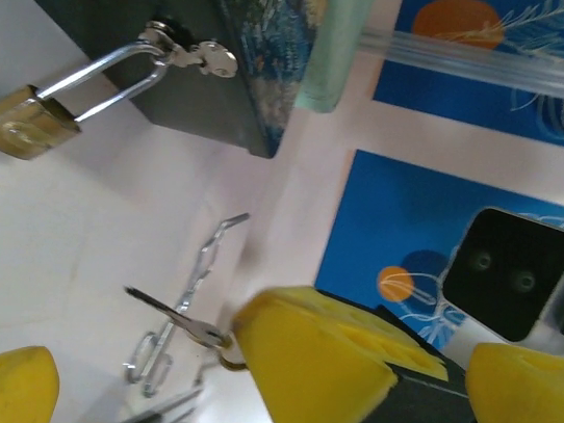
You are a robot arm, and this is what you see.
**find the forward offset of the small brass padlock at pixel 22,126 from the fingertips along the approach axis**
Looks like 7.8 centimeters.

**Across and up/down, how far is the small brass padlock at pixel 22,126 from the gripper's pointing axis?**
Go 8.7 centimeters left and 3.4 centimeters up.

